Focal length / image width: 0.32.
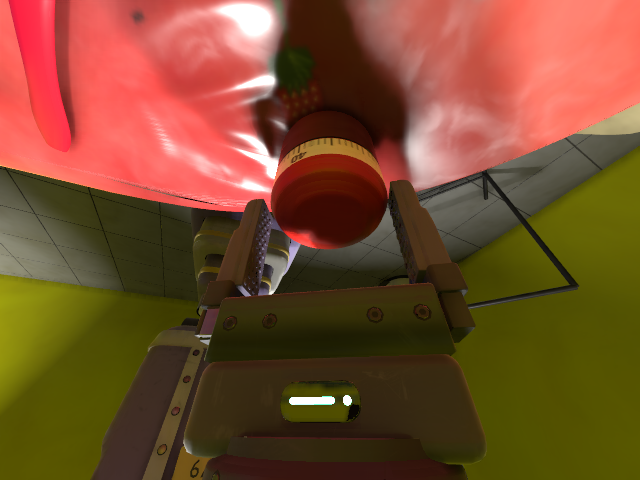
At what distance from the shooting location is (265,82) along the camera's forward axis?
120 millimetres

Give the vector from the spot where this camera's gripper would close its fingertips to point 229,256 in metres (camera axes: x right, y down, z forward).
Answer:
(-0.045, 0.030, -0.027)

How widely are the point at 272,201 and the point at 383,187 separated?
55mm

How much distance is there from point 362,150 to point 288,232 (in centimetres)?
5.7

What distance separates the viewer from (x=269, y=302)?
7.2 centimetres

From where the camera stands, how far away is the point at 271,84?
0.397 feet

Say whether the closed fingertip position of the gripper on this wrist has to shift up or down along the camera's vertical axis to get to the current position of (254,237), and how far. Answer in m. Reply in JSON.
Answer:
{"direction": "down", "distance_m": 0.021}

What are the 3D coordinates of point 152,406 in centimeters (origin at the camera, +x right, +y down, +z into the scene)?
(-21.1, 21.0, 28.3)

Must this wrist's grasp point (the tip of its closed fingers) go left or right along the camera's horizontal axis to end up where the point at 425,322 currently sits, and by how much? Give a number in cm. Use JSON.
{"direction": "right", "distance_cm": 2.5}

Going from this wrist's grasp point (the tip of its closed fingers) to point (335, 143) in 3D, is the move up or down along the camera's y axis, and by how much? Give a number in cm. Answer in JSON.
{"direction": "up", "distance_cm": 2.3}

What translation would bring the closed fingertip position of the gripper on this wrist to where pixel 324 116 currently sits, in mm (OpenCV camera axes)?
(-1, -46, -5)

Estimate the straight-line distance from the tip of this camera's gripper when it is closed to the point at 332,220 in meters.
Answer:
0.02

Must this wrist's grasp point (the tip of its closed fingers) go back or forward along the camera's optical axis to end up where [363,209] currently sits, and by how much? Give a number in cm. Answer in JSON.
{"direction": "back", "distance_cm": 2.1}

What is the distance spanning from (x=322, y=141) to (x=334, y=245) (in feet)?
0.18

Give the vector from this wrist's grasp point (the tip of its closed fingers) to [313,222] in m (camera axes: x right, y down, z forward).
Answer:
(-0.007, 0.013, -0.014)

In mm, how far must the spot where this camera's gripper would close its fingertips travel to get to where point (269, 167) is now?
58

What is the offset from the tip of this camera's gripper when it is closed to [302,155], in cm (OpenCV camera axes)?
(-1.2, -1.6, -2.6)

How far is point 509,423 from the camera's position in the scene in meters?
1.08

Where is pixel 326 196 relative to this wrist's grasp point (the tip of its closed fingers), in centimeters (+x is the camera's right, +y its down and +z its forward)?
(-0.1, 0.3, -2.7)

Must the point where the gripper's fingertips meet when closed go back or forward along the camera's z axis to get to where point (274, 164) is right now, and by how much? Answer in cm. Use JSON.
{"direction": "forward", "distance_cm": 2.9}
